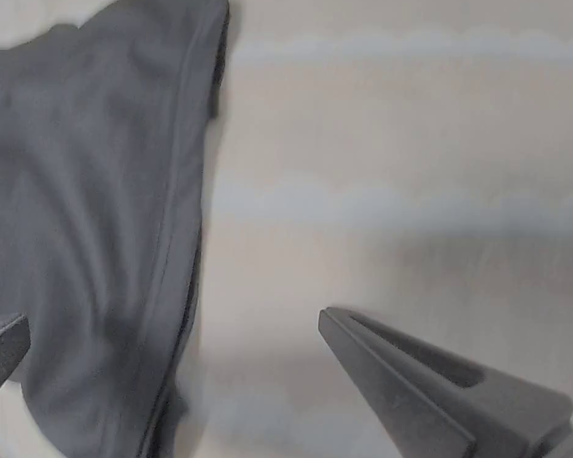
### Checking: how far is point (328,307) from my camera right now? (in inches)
That's 4.4in.

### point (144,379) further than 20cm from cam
no

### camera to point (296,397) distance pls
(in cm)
The camera is 10.9cm from point (296,397).

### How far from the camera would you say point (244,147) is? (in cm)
13.5cm from the camera.

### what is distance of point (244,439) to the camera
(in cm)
10.7cm from the camera.

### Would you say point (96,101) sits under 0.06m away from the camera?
no

